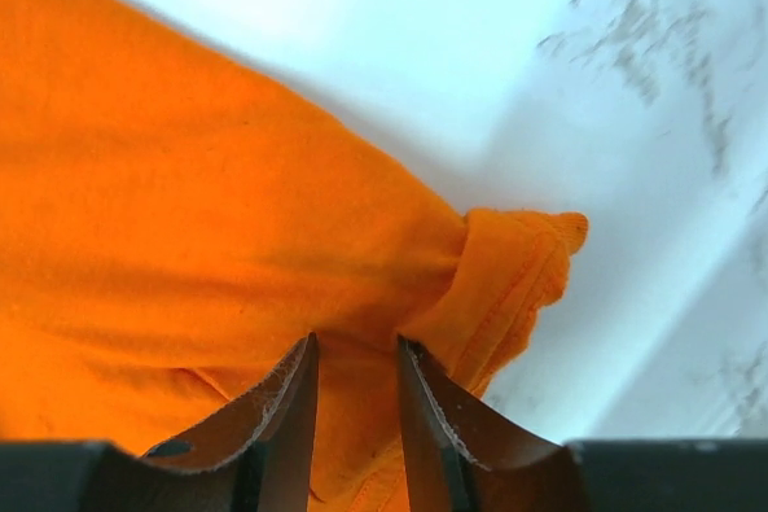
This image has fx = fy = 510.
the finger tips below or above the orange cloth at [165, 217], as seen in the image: below
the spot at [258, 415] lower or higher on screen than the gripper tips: lower
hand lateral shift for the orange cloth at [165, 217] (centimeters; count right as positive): -5.4
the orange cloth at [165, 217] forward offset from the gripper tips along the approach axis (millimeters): 25
